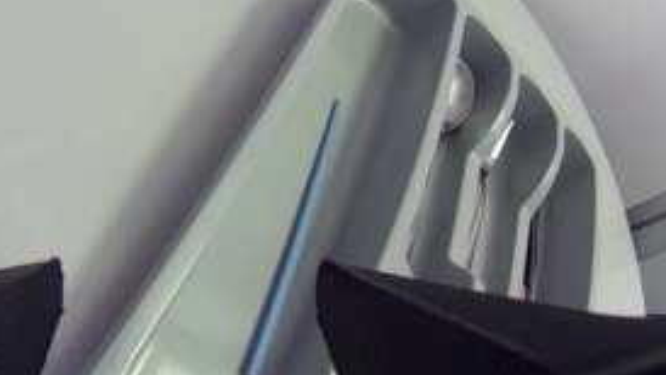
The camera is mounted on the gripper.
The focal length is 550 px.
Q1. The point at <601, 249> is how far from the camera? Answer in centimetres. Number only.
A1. 54.8

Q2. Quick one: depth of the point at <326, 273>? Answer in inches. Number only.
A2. 4.4

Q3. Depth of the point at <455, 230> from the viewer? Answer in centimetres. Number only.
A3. 33.6

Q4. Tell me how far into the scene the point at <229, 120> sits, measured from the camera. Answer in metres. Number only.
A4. 0.284

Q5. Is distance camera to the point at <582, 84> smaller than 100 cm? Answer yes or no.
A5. yes

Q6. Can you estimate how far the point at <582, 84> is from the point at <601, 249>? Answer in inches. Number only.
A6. 13.2

